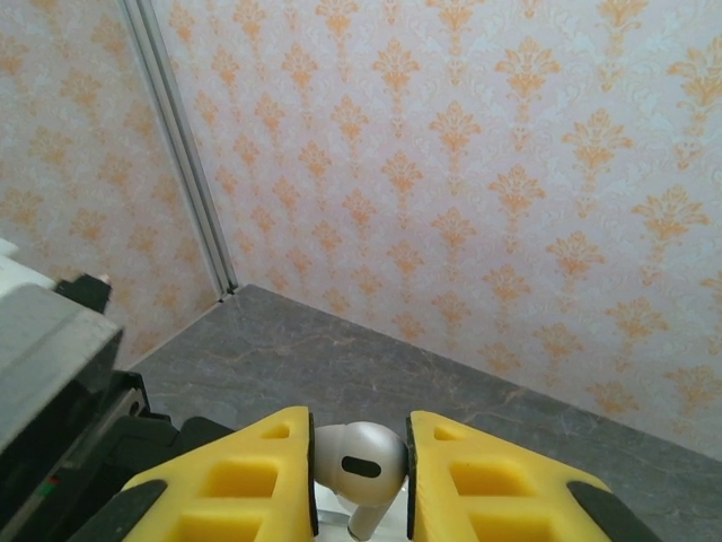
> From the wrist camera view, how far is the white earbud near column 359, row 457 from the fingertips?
Roughly 10mm
